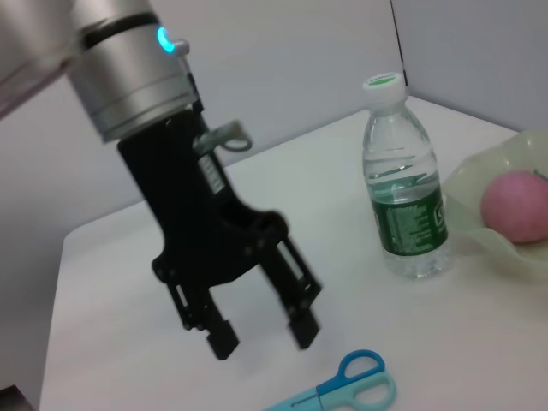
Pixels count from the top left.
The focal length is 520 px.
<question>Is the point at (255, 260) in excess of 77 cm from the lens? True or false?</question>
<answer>false</answer>
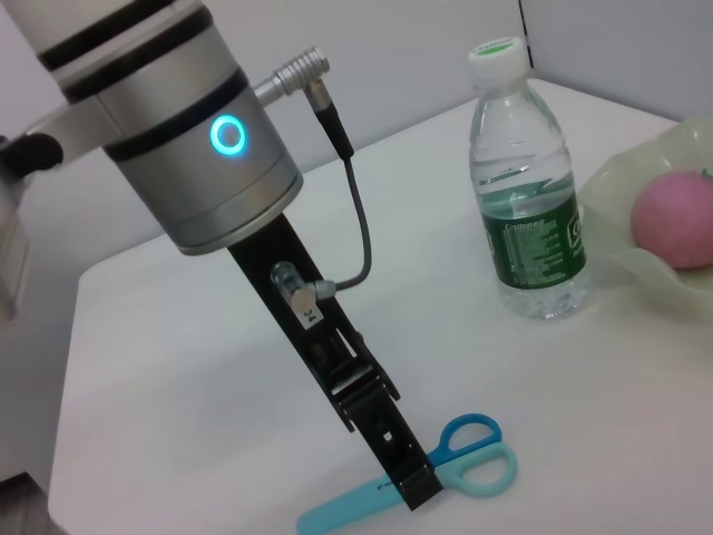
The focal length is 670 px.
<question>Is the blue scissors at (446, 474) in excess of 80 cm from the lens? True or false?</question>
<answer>false</answer>
